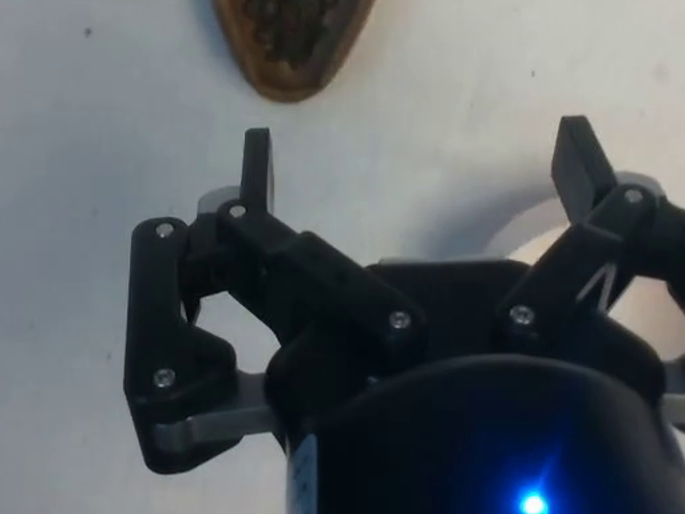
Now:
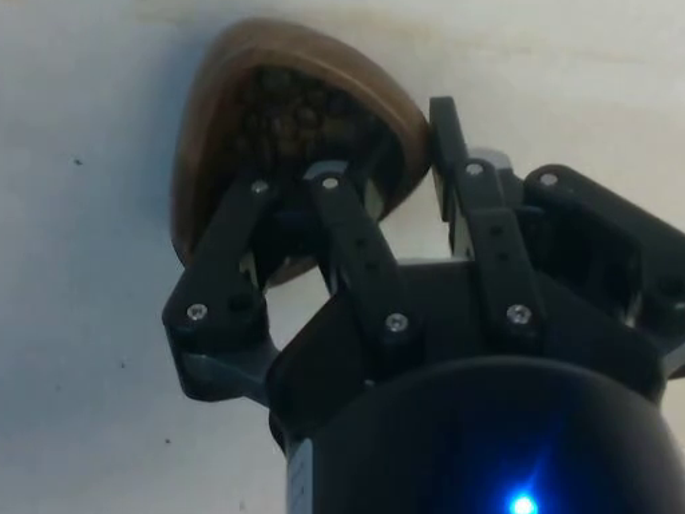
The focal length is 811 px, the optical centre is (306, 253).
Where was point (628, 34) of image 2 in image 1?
out of view
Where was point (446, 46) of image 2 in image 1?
out of view
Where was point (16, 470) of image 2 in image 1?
[122, 289]
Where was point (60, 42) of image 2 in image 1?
out of view
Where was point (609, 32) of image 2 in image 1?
out of view
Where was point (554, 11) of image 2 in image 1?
out of view
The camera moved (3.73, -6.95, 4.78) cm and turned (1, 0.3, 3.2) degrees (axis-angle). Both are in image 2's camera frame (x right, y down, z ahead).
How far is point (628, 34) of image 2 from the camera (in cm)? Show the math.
In image 1: out of view, so can't triangulate
Depth by eye ≈ 27.9 cm
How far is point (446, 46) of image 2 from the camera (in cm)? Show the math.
In image 1: out of view, so can't triangulate
Depth by eye ≈ 27.7 cm
